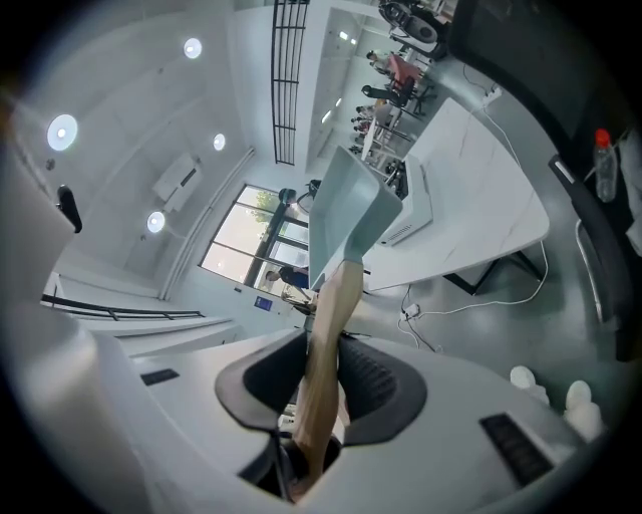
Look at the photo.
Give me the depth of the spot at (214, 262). 4.31 m
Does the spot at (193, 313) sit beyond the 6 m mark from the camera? nope
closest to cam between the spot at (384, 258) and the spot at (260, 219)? the spot at (384, 258)
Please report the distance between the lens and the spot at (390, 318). 1.64 m
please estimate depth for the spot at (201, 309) 3.68 m
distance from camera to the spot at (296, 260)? 4.86 m
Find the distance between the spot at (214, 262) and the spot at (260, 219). 2.14 m
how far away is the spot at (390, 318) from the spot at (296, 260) 3.66 m
